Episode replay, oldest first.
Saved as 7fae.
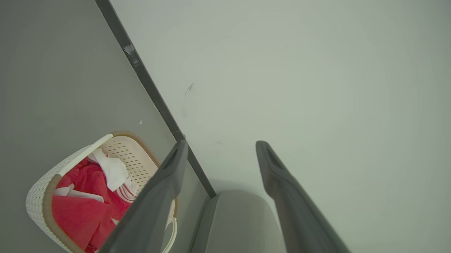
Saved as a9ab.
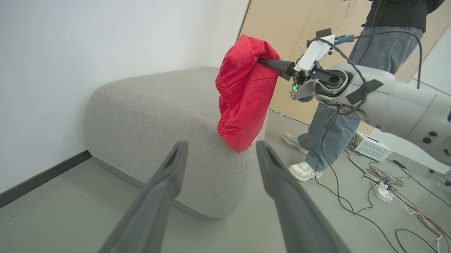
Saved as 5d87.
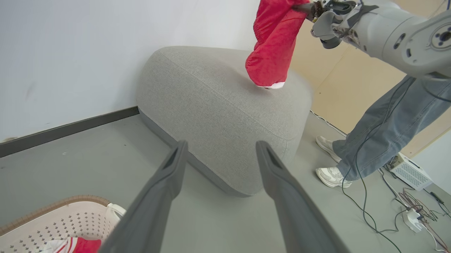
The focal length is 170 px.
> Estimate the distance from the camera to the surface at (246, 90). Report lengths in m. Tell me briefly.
Roughly 0.504 meters.
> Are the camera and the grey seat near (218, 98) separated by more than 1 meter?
No.
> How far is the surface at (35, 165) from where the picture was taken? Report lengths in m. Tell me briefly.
Around 0.440 meters.
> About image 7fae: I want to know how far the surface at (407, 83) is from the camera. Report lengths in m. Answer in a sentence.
Its depth is about 0.465 meters.
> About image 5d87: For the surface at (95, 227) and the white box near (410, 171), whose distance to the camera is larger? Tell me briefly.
The white box near (410, 171).
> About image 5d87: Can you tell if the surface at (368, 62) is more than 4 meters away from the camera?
No.
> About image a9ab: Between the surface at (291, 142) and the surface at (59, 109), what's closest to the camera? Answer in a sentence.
The surface at (59, 109) is closer to the camera.
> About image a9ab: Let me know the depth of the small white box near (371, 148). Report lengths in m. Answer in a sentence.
The depth is 1.606 meters.
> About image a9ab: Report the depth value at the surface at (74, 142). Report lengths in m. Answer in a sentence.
It's about 0.582 meters away.
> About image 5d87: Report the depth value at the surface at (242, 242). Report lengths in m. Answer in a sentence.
The surface at (242, 242) sits about 0.528 meters away.
